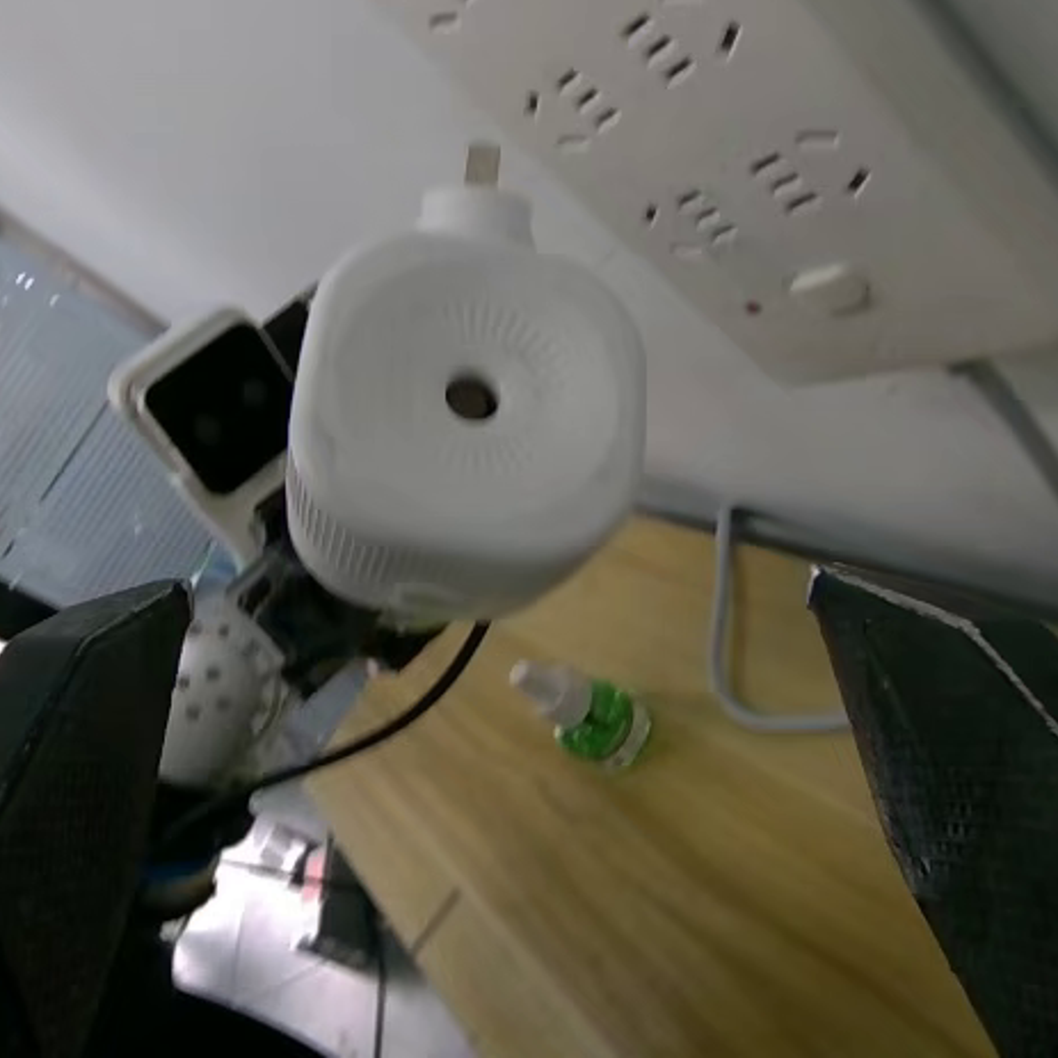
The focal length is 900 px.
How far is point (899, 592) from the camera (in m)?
0.089
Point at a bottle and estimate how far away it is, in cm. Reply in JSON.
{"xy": [602, 725], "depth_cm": 46.1}
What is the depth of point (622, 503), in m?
0.134
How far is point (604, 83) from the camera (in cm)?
20.5
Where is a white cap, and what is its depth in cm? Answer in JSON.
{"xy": [560, 691], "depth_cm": 45.1}
